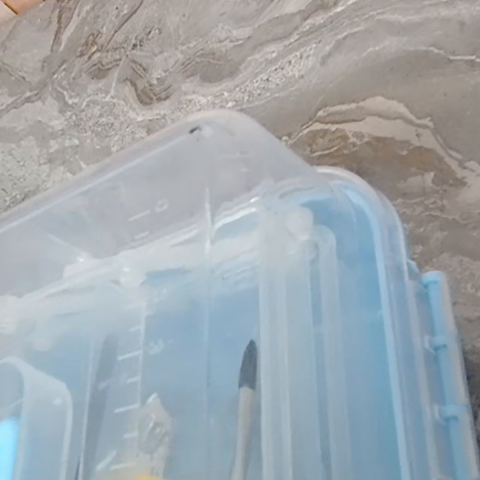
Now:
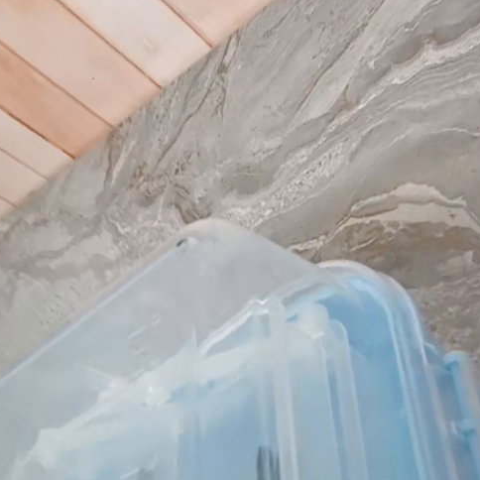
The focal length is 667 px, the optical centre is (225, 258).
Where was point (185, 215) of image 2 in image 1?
[141, 95]
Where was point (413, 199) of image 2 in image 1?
[381, 113]
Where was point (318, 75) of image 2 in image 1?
out of view
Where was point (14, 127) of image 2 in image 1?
out of view
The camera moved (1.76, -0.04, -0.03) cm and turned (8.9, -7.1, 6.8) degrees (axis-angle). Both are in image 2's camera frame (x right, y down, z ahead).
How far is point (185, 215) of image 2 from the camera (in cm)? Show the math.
In image 1: (141, 95)
Lens distortion: small, but non-square pixels can throw off triangulation
Depth by eye: about 41.3 cm
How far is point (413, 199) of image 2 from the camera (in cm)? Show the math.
In image 1: (381, 113)
Lens distortion: small, but non-square pixels can throw off triangulation
Depth by eye: about 27.8 cm
